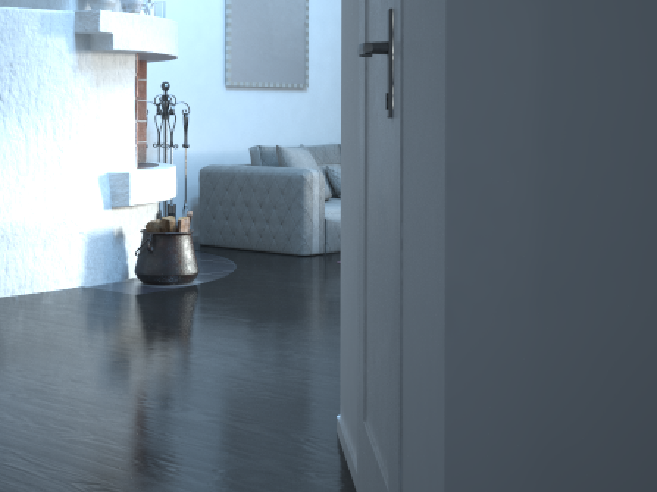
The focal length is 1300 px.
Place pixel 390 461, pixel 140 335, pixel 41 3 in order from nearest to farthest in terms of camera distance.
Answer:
pixel 390 461, pixel 140 335, pixel 41 3

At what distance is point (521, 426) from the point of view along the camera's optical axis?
184 cm

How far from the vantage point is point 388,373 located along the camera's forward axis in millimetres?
2751

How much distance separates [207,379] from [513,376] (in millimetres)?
3174

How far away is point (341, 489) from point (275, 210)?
5.88m

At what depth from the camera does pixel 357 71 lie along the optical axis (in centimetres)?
352

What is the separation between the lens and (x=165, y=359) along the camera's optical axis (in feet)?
17.4

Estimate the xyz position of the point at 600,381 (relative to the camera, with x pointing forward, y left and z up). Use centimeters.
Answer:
(176, -35, -17)

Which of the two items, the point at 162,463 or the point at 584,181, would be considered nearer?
the point at 584,181

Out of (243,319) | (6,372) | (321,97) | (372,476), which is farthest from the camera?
(321,97)

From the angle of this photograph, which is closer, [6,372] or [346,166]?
[346,166]

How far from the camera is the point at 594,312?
1.76 metres

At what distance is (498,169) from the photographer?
6.01ft

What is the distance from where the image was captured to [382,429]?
2883 millimetres

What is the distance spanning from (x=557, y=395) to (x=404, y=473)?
0.70 metres

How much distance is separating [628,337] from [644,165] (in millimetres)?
221

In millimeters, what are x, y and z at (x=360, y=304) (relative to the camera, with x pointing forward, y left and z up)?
(3351, -79, -147)

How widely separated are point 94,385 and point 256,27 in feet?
20.2

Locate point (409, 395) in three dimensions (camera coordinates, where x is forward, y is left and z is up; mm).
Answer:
(2364, -140, -262)

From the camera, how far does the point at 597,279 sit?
5.74 ft

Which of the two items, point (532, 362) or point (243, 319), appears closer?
point (532, 362)

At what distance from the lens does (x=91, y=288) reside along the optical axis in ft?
24.2

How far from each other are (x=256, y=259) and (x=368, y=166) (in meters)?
5.84
